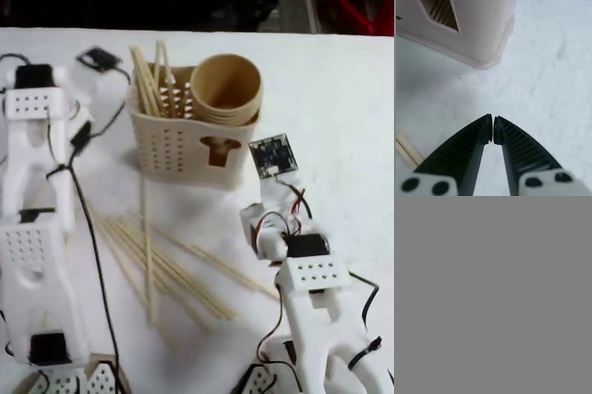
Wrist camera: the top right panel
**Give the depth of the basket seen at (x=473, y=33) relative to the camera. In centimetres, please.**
12.5 cm

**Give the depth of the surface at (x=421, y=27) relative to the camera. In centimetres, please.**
15.1 cm

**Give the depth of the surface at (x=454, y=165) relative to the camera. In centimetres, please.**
8.6 cm

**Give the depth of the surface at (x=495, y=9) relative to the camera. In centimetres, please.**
10.4 cm

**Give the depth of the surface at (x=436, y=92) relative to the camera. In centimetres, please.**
18.2 cm

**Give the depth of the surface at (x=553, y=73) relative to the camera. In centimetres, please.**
19.4 cm

